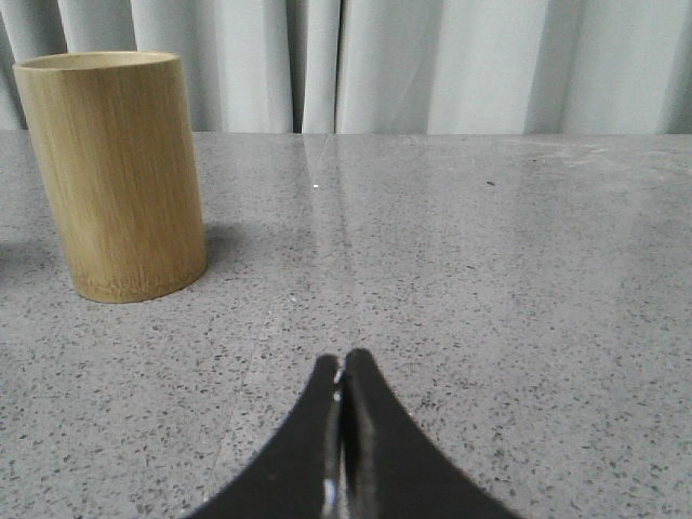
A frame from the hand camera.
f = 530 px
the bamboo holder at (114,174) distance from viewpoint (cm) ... 27
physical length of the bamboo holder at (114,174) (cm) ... 15
